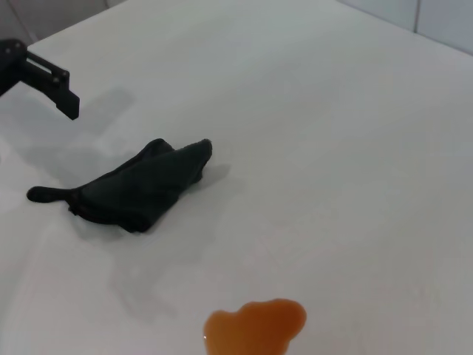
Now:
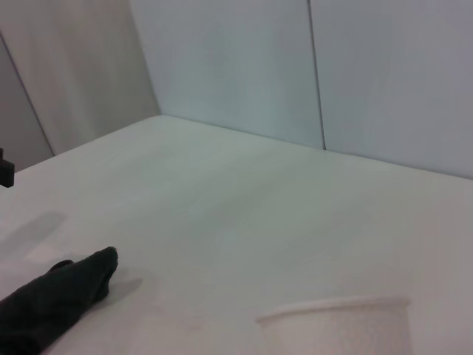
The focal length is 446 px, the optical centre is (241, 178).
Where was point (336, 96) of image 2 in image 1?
out of view
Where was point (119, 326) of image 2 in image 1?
[215, 211]
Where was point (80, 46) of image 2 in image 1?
out of view
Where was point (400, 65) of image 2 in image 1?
out of view
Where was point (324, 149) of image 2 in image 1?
[415, 31]
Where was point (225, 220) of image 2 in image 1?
[305, 110]
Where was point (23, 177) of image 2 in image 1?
[90, 28]
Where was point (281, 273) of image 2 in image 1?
[363, 177]
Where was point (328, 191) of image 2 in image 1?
[414, 88]
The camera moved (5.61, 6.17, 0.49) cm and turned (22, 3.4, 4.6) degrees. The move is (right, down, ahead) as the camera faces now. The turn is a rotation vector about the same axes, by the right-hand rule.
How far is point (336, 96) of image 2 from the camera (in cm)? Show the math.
Match in image 1: out of view, so can't triangulate
Depth ≈ 48.8 cm
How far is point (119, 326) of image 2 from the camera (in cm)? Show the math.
Match in image 1: (215, 211)
Lens distortion: small
Corrected for the turn = (215, 211) rotated by (-22, -3.4, -4.6) degrees = (194, 402)
Shift in y = 402 − 326 = 76 px
Pixels from centre = 402 − 178 = 224 px
Depth = (focal length × move down − pixels from centre × move ahead) ÷ shift = (446 × 6.17 − 224 × 0.49) ÷ 76 = (2751.82 − 109.76) ÷ 76 = 2642.06 ÷ 76 = 34.8 cm
